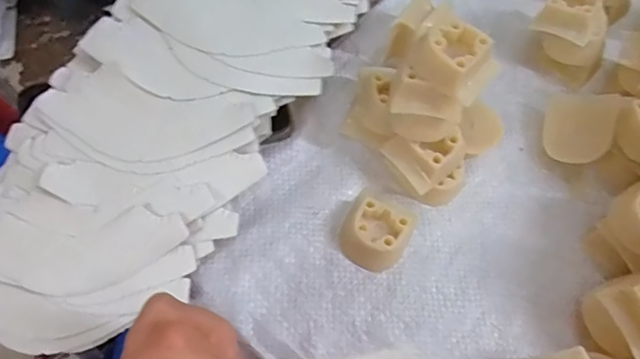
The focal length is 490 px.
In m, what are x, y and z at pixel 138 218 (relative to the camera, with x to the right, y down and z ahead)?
(-0.096, 0.021, 0.259)

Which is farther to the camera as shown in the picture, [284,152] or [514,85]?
[514,85]

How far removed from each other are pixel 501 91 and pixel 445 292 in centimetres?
15.0

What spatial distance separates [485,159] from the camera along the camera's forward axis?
0.321 m

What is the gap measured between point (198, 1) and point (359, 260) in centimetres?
18.4

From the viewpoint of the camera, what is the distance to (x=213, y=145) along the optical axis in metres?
0.274

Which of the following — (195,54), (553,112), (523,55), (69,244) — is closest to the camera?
(69,244)

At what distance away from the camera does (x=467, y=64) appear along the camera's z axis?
0.252m

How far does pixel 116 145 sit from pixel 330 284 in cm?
14.3

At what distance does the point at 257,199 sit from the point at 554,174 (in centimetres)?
19.3

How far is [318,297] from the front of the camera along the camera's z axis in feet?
0.908

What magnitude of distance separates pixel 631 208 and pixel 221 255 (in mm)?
226

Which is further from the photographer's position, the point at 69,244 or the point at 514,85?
the point at 514,85

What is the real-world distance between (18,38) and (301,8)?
201 millimetres

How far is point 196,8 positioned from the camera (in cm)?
29.8

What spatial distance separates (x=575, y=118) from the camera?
1.024 feet

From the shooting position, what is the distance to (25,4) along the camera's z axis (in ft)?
1.158

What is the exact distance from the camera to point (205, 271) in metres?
0.269

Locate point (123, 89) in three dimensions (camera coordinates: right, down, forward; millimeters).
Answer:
(-112, -52, 279)

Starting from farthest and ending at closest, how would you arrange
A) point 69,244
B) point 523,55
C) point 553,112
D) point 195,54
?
point 523,55, point 553,112, point 195,54, point 69,244

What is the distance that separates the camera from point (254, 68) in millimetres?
291

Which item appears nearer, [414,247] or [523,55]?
[414,247]

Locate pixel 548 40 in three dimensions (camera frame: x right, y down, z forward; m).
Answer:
(0.159, -0.097, 0.341)
